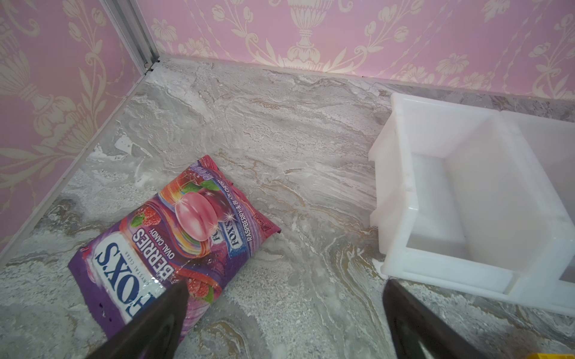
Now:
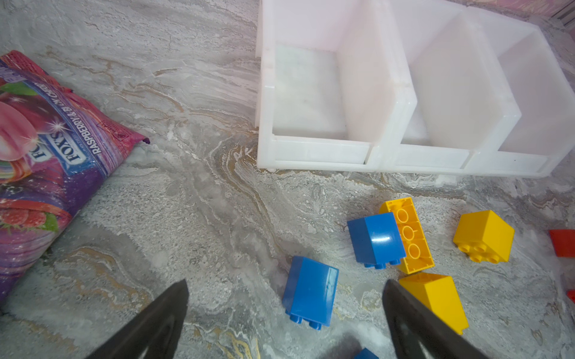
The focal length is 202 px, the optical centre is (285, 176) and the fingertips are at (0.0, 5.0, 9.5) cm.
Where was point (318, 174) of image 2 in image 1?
[435, 291]
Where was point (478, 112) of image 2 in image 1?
out of view
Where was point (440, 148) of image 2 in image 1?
out of view
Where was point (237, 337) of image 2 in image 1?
out of view
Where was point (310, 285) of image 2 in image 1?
out of view
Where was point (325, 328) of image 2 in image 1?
out of view
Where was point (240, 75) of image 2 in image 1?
[351, 177]
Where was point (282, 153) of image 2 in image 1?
[411, 266]
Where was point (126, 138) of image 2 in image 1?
[268, 230]
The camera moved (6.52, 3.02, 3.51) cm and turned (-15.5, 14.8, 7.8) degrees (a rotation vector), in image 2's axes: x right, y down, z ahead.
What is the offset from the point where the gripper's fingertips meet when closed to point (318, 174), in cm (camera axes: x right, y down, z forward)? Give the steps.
Same point in image 1: (435, 291)
Lens distortion: small
Without the rotation = (435, 291) rotated by (15.5, -14.8, -7.8) degrees = (364, 204)
Disparity in x = 364 - 318 = 46 px
Pixels from centre = 364 - 285 = 79 px
Depth = (focal length * move right - pixels from centre * move ahead) / disparity = (202 * 6.52 - 79 * 3.51) / 46 = (1317.04 - 277.29) / 46 = 1039.75 / 46 = 22.6 cm
Right of the camera = (x - centre x) * depth / focal length = (318 - 285) * 22.6 / 202 = 3.7 cm
Down from the camera = (y - centre y) * depth / focal length = (174 - 176) * 22.6 / 202 = -0.2 cm
From the fingertips = (right, down, depth) - fingertips = (3.7, -0.2, 22.6) - (0.0, 5.0, 9.5) = (3.7, -5.2, 13.1) cm
Is that point where the fingertips would close? no
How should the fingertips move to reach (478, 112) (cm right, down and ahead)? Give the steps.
Same point in image 1: out of view, so can't triangulate
Estimated depth ~ 21.4 cm
Right of the camera ~ 20.6 cm
Down from the camera ~ -6.3 cm
From the fingertips = (right, down, depth) - fingertips = (20.6, -6.3, 21.4) - (0.0, 5.0, 9.5) = (20.6, -11.3, 11.9) cm
Is that point where the fingertips would close? no
